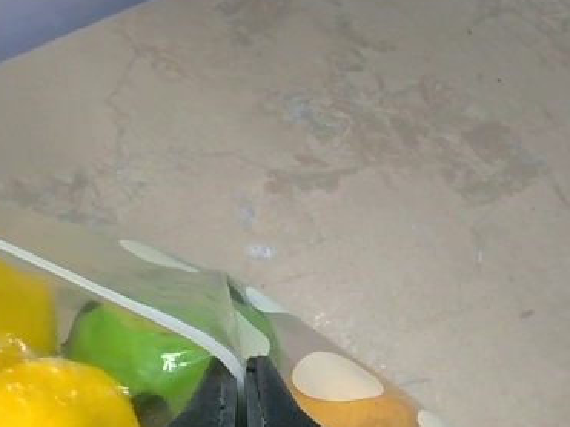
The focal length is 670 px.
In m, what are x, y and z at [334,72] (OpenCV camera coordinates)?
(0.043, -0.126, 0.617)

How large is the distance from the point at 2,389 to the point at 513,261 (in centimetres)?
40.4

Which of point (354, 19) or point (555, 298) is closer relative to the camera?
point (555, 298)

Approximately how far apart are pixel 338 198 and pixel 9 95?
1.042 ft

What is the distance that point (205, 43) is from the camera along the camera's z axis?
25.32 inches

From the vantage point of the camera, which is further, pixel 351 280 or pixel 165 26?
pixel 165 26

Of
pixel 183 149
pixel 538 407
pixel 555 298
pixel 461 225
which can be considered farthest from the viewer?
pixel 183 149

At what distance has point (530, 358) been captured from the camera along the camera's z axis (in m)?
0.444

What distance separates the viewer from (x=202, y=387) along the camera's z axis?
0.395ft

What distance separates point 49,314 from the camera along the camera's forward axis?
0.589ft

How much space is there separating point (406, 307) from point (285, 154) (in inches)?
6.60

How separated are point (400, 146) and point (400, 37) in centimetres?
14.1

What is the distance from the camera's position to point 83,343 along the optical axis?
0.179 m

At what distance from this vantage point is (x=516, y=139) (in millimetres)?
566

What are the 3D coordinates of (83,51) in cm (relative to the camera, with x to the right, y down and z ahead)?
(-19.3, -15.4, 63.9)

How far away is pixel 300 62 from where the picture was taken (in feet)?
2.051

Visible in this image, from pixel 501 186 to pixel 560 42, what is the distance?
7.58 inches

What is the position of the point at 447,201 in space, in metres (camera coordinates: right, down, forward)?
(0.125, -0.008, 0.525)

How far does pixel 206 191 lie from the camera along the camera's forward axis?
533 mm

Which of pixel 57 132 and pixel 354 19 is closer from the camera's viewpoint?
pixel 57 132

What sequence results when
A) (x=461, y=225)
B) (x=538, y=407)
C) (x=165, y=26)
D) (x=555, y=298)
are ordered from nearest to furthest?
1. (x=538, y=407)
2. (x=555, y=298)
3. (x=461, y=225)
4. (x=165, y=26)

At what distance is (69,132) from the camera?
0.573 meters

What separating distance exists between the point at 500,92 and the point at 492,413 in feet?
0.978
